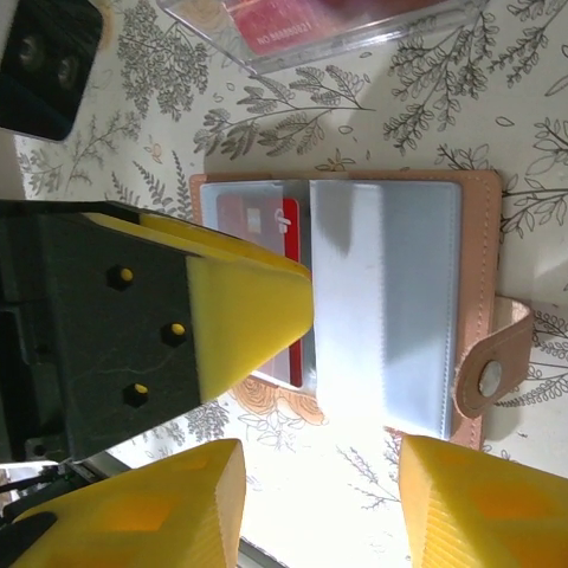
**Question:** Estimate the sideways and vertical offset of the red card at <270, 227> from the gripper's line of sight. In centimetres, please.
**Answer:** Shift it 2.1 centimeters left and 0.8 centimeters up.

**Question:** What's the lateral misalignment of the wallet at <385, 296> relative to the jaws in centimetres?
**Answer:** That's 2.5 centimeters right.

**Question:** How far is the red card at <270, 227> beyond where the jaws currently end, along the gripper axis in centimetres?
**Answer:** Roughly 12.5 centimeters.

